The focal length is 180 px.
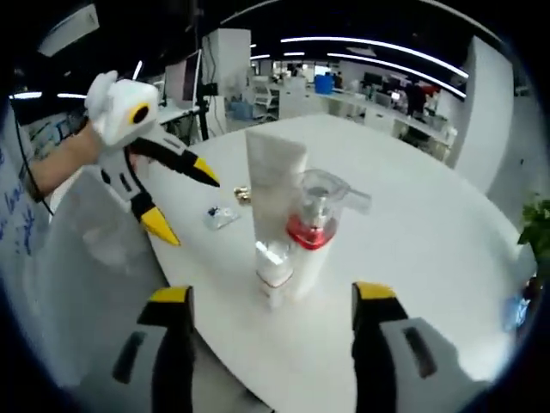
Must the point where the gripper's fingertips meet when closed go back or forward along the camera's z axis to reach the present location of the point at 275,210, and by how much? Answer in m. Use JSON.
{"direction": "forward", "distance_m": 0.038}

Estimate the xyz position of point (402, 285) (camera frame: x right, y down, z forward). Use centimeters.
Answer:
(20.8, 12.8, 21.4)

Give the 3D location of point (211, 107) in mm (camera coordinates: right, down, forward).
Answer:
(-722, -1151, 1819)

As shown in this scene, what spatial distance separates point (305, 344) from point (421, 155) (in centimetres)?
98.9

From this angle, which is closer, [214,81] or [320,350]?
[320,350]

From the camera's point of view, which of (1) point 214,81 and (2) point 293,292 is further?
(1) point 214,81

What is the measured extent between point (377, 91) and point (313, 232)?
14.591 feet

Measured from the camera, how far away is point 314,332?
179mm

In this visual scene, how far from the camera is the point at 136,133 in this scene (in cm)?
14.9

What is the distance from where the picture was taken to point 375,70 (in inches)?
125.38

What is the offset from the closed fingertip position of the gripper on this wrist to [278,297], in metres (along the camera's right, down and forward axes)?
(-0.005, 0.044, 0.051)

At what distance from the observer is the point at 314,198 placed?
4.87 inches

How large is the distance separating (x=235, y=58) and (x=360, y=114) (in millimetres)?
3259

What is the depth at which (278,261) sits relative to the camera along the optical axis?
141 mm

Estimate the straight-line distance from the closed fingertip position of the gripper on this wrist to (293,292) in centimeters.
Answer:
8.6

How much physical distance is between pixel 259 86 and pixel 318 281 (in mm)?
3713

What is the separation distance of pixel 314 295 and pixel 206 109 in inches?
33.84

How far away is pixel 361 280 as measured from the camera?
231mm

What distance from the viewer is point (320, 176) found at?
13.3 centimetres

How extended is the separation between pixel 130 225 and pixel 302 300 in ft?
1.21

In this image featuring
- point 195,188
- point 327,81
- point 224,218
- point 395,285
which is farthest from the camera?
point 327,81

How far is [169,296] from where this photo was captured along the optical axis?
0.08m

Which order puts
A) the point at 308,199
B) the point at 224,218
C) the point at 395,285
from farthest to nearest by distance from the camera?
the point at 224,218, the point at 395,285, the point at 308,199

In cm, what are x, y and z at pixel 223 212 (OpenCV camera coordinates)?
(-9.8, 1.4, 34.3)

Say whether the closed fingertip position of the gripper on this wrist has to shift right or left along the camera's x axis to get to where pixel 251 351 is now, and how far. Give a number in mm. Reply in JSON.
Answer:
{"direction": "left", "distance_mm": 37}

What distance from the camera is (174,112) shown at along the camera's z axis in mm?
591

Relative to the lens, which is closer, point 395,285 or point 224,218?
point 395,285
